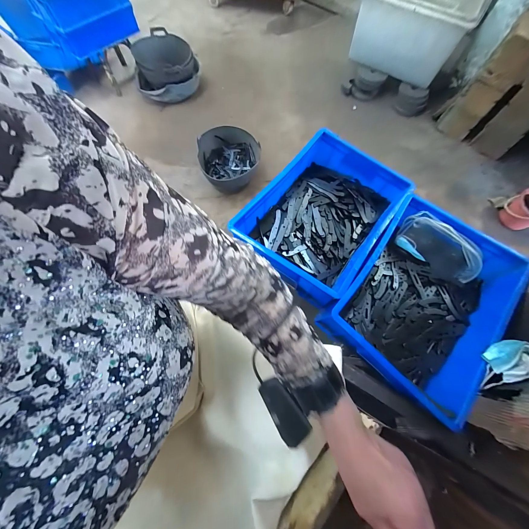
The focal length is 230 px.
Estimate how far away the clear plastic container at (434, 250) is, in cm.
57.7
